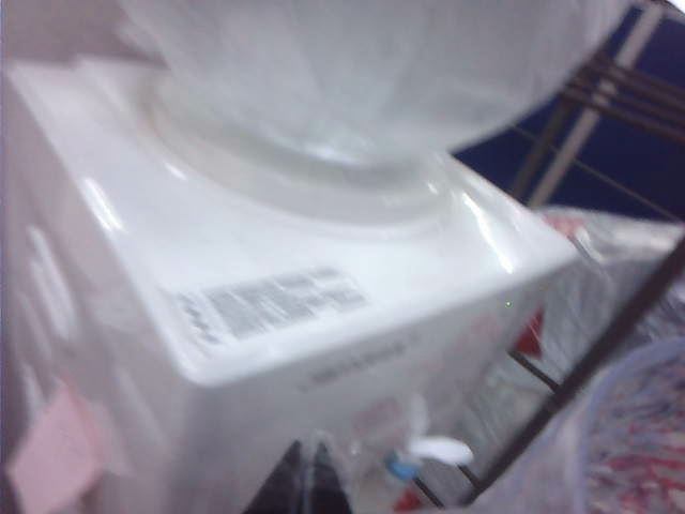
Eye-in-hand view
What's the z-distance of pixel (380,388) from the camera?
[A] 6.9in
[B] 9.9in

[B] 9.9in

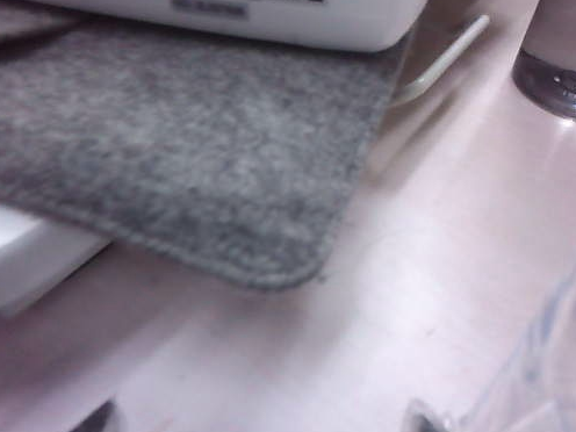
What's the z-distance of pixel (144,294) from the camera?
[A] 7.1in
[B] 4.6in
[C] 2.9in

[A] 7.1in

